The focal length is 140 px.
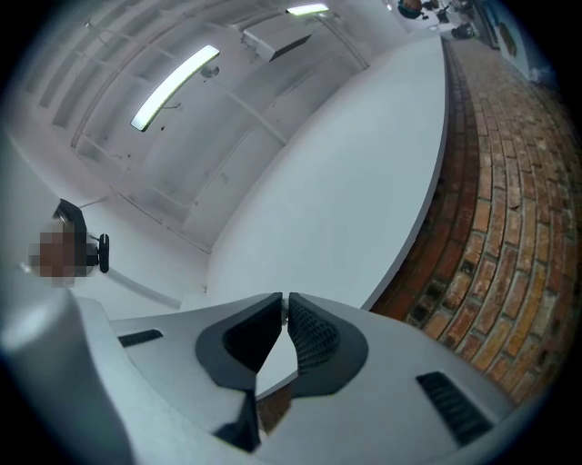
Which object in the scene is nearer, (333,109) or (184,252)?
(333,109)

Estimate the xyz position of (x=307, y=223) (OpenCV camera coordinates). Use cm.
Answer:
(7.7, -2.0, 53.8)

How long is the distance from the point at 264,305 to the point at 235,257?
934 millimetres

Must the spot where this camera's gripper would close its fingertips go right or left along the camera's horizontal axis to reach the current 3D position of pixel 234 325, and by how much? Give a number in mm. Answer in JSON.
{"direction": "left", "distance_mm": 19}

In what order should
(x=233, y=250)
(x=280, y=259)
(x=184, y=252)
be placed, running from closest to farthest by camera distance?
(x=280, y=259)
(x=233, y=250)
(x=184, y=252)

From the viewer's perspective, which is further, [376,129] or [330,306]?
[376,129]

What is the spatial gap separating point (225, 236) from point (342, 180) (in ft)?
4.411

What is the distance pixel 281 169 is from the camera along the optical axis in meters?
1.171

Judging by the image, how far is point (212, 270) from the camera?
1.215m

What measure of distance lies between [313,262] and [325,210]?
200mm

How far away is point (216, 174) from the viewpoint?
1480 millimetres

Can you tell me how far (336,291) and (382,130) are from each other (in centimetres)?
68.8

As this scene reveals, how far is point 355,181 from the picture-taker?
0.459 meters

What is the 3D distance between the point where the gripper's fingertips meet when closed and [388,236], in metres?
0.312

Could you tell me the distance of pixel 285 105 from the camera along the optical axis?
147.8cm

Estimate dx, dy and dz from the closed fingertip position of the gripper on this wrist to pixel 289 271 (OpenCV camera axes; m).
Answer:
(0.012, 0.098, 0.373)

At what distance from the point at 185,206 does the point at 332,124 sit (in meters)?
1.819

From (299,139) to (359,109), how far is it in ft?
2.321

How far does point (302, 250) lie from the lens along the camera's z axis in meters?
0.488

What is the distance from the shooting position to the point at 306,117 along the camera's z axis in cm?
161.8

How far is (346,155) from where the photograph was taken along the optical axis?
1.860 ft

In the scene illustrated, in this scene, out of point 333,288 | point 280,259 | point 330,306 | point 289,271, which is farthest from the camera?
point 280,259

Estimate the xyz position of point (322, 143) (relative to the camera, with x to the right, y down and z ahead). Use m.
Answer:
(0.231, -0.577, 0.834)

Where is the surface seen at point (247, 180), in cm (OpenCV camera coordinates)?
(-50.7, -60.9, 163.4)

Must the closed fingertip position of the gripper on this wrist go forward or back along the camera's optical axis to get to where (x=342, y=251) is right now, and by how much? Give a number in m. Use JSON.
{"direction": "forward", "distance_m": 0.263}

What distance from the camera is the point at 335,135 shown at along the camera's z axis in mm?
760

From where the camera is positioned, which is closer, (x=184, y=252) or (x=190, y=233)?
(x=184, y=252)
